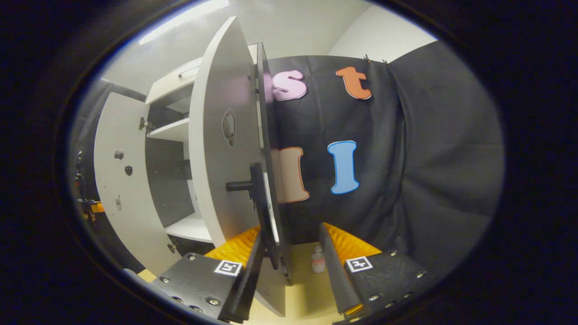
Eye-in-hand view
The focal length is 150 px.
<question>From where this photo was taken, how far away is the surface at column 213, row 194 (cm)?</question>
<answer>around 6.8 cm</answer>
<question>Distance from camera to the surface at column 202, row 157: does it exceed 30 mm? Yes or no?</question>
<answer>yes</answer>
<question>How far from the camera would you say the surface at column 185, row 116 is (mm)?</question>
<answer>around 351 mm</answer>
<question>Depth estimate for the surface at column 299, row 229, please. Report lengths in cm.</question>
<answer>around 46.3 cm</answer>
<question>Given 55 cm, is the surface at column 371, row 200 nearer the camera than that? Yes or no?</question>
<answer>yes</answer>
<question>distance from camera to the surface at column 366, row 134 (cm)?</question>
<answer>around 40.2 cm</answer>
